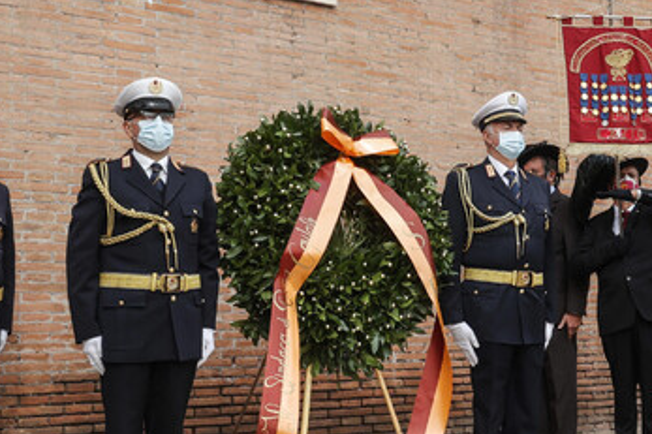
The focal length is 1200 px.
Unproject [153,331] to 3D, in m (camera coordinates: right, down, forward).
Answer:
(-0.70, 0.46, 4.98)

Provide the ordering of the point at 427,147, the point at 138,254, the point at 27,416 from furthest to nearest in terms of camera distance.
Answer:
the point at 427,147 > the point at 27,416 > the point at 138,254

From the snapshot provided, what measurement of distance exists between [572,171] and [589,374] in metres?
1.54

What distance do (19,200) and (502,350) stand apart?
2804 millimetres

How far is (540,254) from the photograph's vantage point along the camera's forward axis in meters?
5.63

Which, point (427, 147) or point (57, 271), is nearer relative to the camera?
point (57, 271)

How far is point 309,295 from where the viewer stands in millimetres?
5125

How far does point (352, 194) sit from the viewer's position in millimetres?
5283

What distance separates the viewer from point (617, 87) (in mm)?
8074

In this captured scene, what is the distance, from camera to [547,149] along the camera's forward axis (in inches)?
289

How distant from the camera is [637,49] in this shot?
26.8 ft

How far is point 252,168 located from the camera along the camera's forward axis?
17.1ft

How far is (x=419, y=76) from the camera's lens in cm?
830

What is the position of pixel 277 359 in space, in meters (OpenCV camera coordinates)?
(-0.20, 0.60, 5.14)

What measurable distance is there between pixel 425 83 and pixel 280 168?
3.33 m

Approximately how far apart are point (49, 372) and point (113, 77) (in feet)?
5.55

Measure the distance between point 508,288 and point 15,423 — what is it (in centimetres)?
278

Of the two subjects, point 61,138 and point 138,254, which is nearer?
point 138,254

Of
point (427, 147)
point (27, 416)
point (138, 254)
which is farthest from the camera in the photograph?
point (427, 147)

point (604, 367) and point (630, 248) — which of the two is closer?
point (630, 248)

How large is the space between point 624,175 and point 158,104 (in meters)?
3.87

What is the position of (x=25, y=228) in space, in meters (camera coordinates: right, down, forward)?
(-1.62, 0.05, 6.66)

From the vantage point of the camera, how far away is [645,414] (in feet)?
23.0
